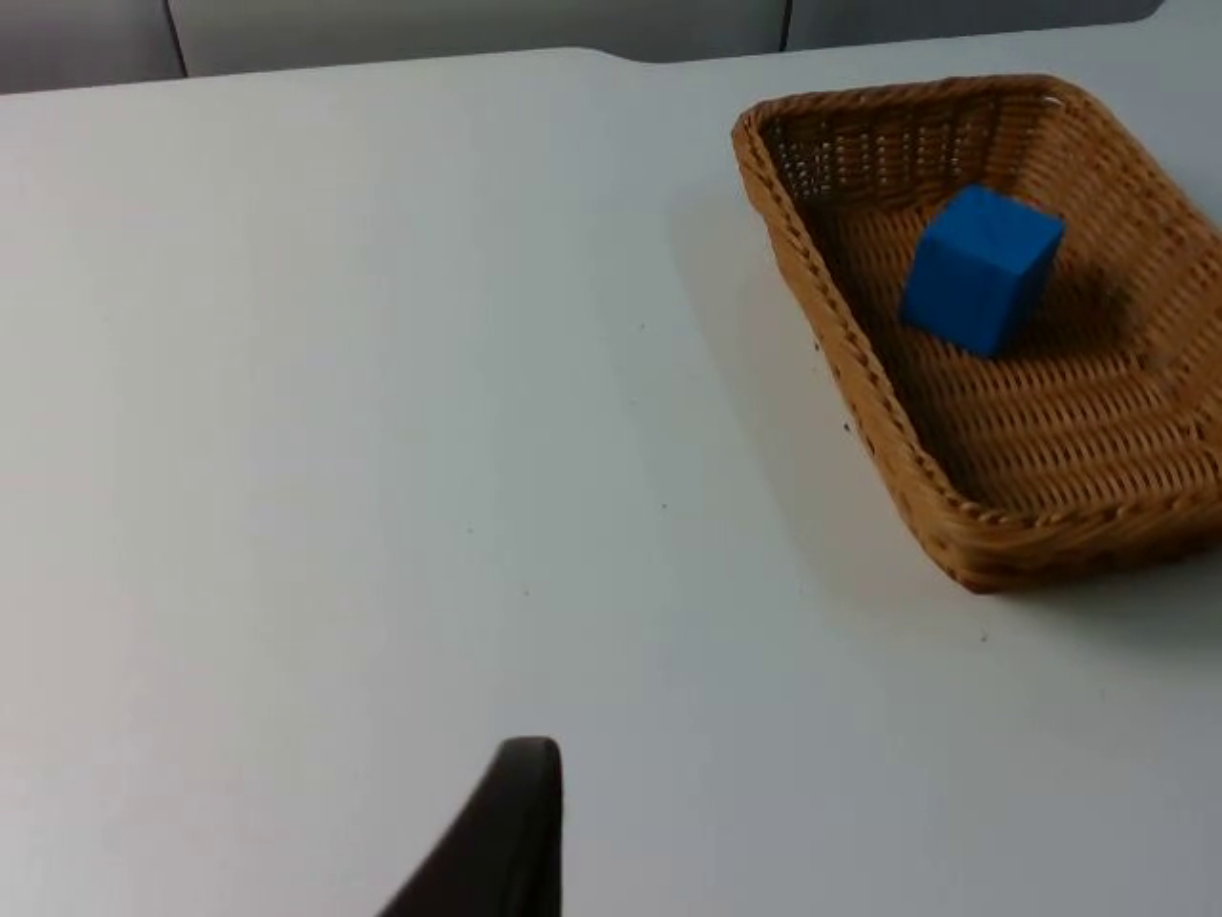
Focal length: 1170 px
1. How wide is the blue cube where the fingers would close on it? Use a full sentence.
The physical width of the blue cube comes out to 6.2 cm.
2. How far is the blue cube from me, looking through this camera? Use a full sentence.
From the viewpoint of this photo, the blue cube is 53.5 cm away.
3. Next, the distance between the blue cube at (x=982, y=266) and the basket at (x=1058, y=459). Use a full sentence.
The segment joining the blue cube at (x=982, y=266) and the basket at (x=1058, y=459) has a length of 9.4 cm.
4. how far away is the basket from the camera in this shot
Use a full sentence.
Looking through the camera, the basket is about 52.6 cm away.
